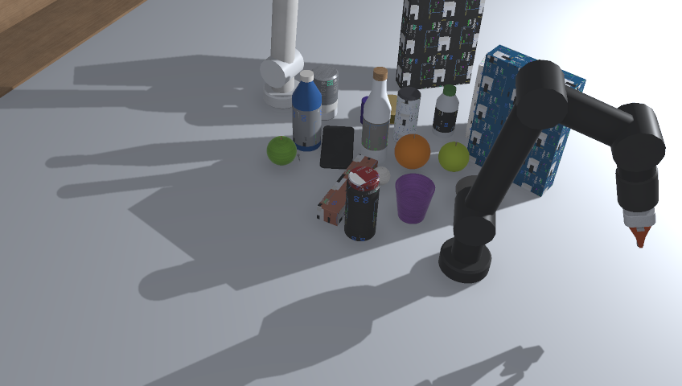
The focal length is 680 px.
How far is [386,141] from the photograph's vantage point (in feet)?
4.996

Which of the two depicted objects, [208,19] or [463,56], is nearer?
[463,56]

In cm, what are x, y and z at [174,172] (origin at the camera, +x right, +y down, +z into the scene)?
(-36.9, -4.6, 150.9)

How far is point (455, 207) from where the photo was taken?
1.246m

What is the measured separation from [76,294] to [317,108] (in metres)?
0.629

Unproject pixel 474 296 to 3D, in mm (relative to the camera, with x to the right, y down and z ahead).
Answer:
(251, 194, 1276)

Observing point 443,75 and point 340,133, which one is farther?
point 443,75

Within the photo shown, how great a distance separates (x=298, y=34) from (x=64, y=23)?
676 millimetres

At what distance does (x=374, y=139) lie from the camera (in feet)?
4.932

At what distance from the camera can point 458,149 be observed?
1.502 m

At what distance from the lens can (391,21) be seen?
205.5cm

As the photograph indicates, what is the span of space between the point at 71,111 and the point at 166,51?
0.344 metres

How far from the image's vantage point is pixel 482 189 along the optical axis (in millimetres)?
1169

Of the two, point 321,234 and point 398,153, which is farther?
point 398,153

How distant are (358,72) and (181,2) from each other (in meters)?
0.654

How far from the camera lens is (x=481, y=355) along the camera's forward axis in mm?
1179

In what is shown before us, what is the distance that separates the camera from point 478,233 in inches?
47.78

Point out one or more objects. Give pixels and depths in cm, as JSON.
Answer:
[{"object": "bottle", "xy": [306, 113], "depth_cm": 150.6}, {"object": "cup", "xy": [413, 190], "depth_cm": 143.0}]
